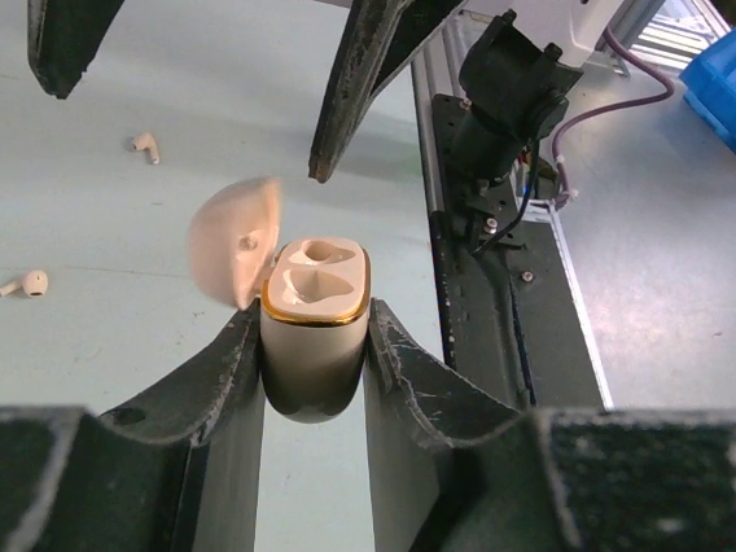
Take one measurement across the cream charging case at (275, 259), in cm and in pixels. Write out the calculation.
Real span ≈ 5.2 cm
Endpoints: (229, 185), (356, 389)
Apparent span = √((356 − 229)² + (389 − 185)²) = 240 px
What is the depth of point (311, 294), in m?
0.12
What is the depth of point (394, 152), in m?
0.55
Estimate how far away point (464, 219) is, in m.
0.50
